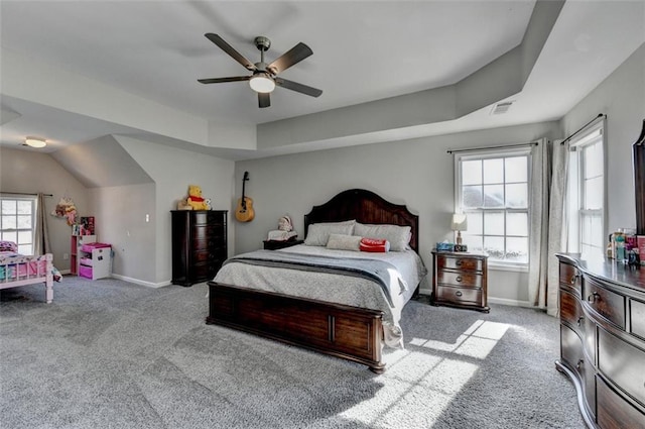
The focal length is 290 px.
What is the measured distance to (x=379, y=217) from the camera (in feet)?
15.0

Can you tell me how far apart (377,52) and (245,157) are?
3759 mm

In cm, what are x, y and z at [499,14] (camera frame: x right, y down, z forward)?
(141, -159, 227)

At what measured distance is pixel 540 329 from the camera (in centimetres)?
304

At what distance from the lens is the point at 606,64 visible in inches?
86.4

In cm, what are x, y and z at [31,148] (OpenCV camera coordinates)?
(-554, -125, 544)

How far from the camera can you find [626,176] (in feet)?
6.98

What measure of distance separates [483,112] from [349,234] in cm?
237

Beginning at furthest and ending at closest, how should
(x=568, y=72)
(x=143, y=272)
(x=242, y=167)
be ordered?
(x=242, y=167) → (x=143, y=272) → (x=568, y=72)

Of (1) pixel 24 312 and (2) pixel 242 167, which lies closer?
(1) pixel 24 312

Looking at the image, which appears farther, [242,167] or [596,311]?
[242,167]

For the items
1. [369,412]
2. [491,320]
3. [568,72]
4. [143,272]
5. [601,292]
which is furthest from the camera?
[143,272]

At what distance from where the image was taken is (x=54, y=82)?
10.3ft

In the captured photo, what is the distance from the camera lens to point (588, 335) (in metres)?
1.71

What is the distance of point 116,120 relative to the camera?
370 centimetres

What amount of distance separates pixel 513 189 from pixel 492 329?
1.96 meters

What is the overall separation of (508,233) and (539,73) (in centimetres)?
226

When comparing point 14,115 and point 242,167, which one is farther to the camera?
point 242,167

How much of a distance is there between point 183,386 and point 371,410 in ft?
4.46

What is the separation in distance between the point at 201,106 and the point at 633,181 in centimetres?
477

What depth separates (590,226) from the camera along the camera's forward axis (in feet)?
9.90

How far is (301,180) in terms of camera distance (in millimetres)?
5371

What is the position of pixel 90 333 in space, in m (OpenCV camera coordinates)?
(-2.46, 1.26, 3.02)
